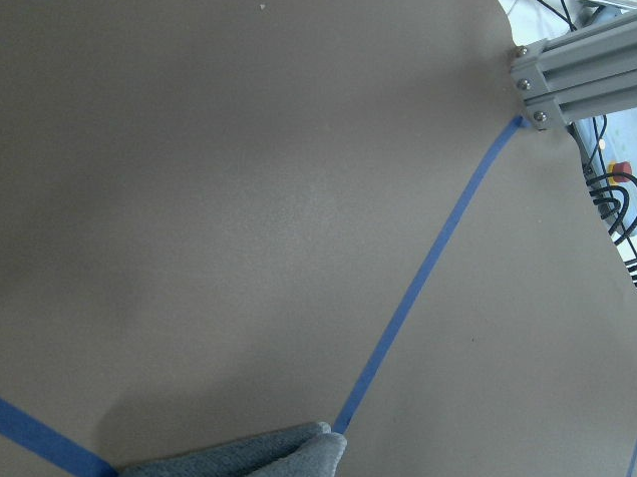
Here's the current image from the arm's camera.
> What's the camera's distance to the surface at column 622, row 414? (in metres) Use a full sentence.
By my estimate, the surface at column 622, row 414 is 0.491 meters from the camera.
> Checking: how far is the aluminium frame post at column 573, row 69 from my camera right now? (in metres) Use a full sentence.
From the lens, the aluminium frame post at column 573, row 69 is about 0.346 meters away.
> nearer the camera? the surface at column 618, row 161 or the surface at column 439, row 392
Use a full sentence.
Between the surface at column 618, row 161 and the surface at column 439, row 392, the one more in the foreground is the surface at column 439, row 392.
